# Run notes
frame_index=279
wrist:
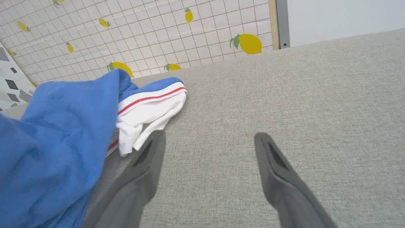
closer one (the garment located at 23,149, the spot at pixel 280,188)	the spot at pixel 280,188
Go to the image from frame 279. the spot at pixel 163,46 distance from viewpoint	93.1 cm
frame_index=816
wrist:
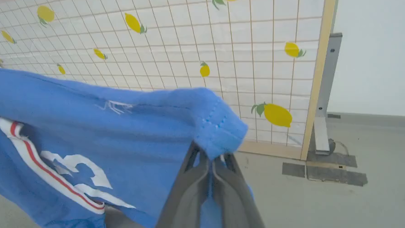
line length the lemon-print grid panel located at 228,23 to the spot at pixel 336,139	57.0 cm
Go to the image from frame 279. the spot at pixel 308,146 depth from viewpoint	19.4 cm
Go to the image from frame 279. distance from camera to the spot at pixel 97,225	6.1 cm
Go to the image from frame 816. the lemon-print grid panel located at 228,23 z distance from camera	53.0 cm
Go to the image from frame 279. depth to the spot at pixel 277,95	26.6 cm
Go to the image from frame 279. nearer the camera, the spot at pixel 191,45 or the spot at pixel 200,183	the spot at pixel 200,183
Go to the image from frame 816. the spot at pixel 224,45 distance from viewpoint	57.1 cm
